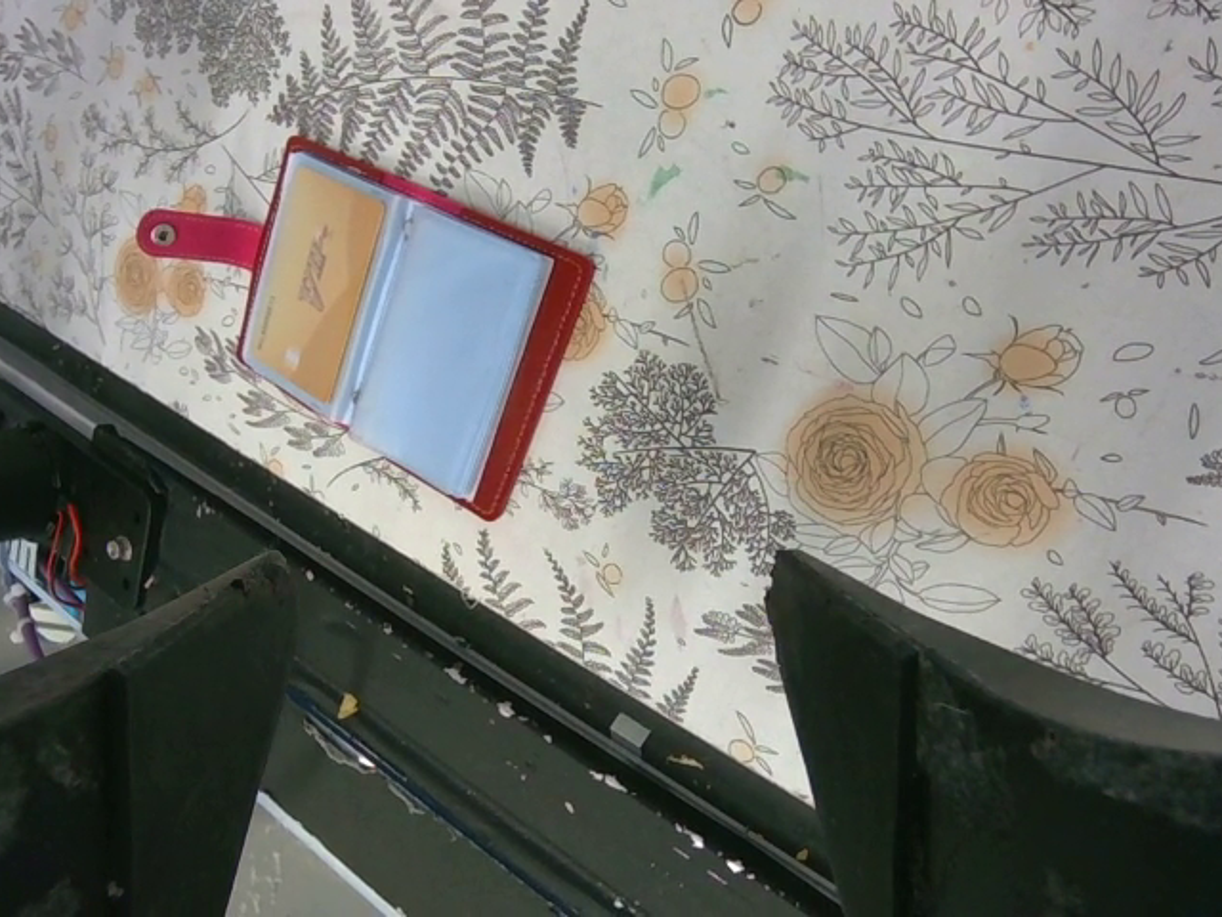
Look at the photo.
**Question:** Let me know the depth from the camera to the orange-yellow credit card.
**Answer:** Approximately 13.1 inches.

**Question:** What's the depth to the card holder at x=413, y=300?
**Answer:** Close to 12.4 inches.

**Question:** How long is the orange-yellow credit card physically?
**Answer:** Around 3.3 inches, longest side.

